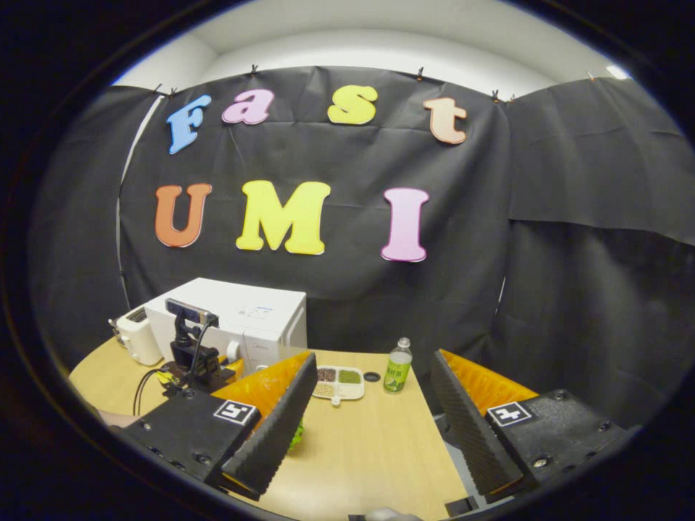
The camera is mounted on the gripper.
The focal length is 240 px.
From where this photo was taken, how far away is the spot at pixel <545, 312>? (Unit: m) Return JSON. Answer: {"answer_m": 0.556}
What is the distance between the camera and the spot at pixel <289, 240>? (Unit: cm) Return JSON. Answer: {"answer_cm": 84.9}
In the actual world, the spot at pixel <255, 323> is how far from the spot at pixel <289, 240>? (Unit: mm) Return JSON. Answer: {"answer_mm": 447}
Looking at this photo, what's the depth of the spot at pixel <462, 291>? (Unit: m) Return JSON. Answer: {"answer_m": 0.832}
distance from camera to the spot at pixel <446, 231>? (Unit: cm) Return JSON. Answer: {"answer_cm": 80.2}
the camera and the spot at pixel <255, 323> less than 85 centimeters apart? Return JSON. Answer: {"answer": true}
